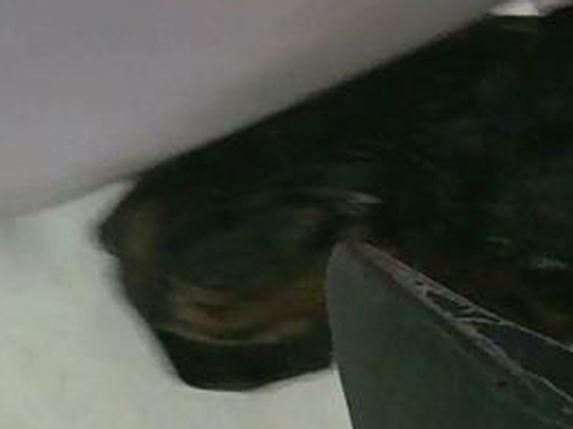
Point (x=55, y=284) has a depth from the camera of 30.4 cm.
Looking through the camera, point (x=33, y=301) is about 29.4 cm away.
The distance between the lens and point (x=550, y=347) is 10.8 cm.
Point (x=369, y=218) lies at roughly 24.7 cm from the camera.
The distance from the camera to point (x=1, y=192) is 26.5 cm.
The range from the camera to point (x=526, y=364) is 10.1 cm.
